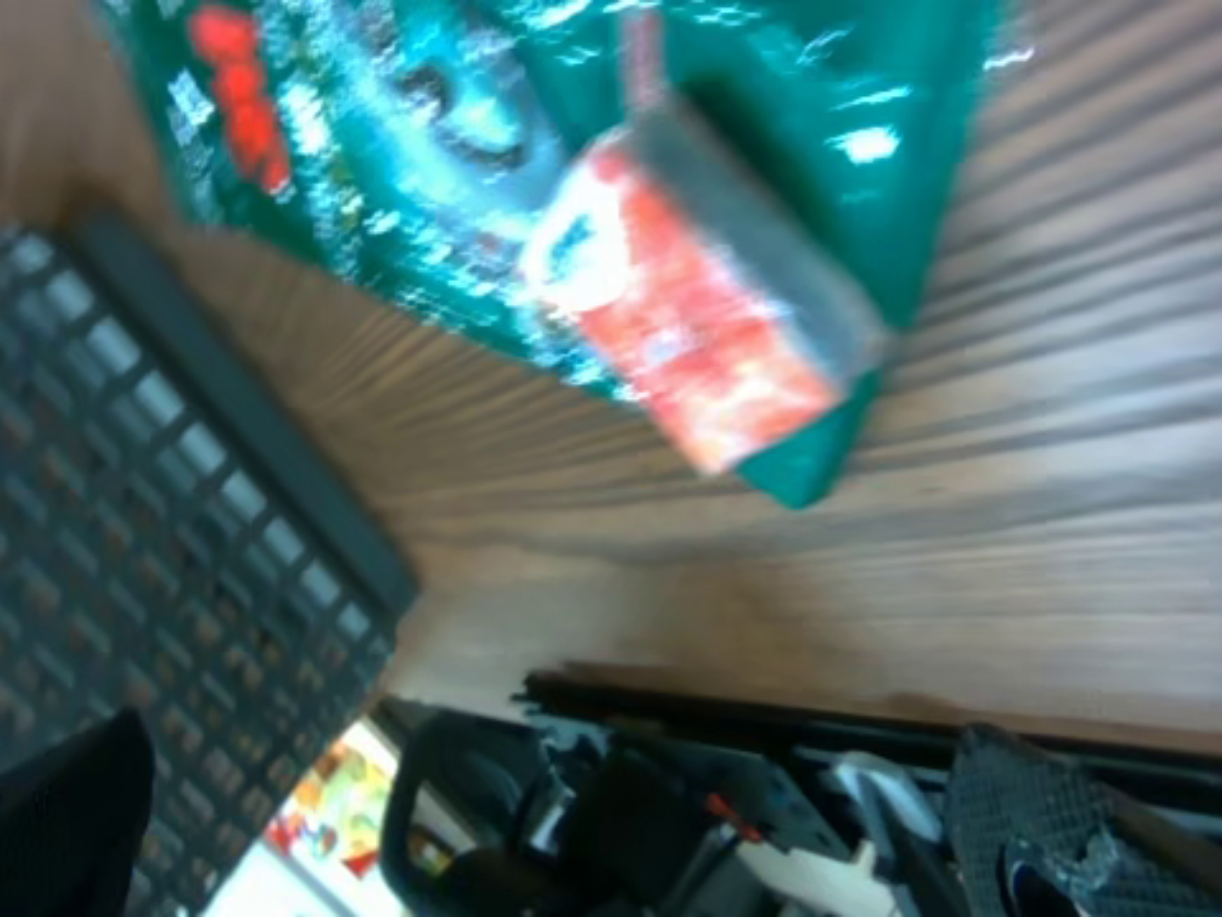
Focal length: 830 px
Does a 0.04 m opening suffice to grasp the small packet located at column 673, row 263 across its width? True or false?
false

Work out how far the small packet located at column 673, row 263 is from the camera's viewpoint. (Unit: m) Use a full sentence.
The distance from the camera to the small packet located at column 673, row 263 is 0.170 m.

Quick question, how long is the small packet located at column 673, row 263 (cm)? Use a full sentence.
In real life, the small packet located at column 673, row 263 is about 7.3 cm long.

